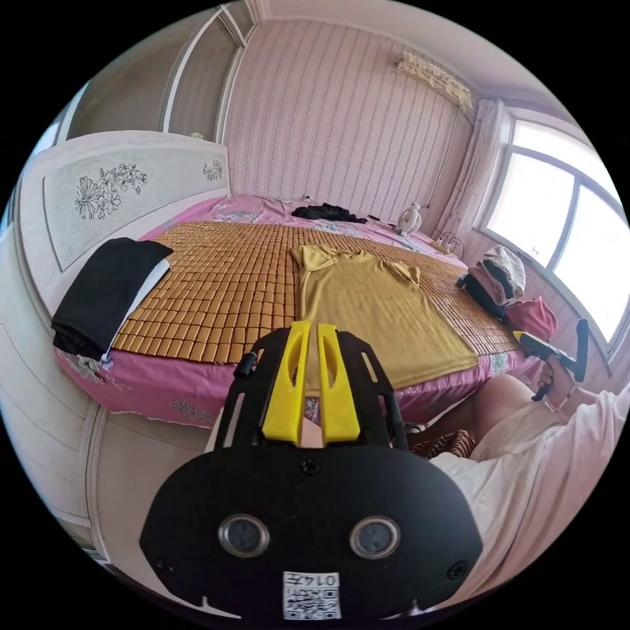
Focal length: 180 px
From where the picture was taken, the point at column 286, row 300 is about 17.6 in away.
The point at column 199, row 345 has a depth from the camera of 12.1 in.
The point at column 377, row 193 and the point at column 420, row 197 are 22.8 in apart.
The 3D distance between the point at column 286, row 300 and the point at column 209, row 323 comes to 7.4 in.
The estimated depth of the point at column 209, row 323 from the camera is 13.8 in.
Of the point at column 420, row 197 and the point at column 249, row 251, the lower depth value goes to the point at column 249, row 251.
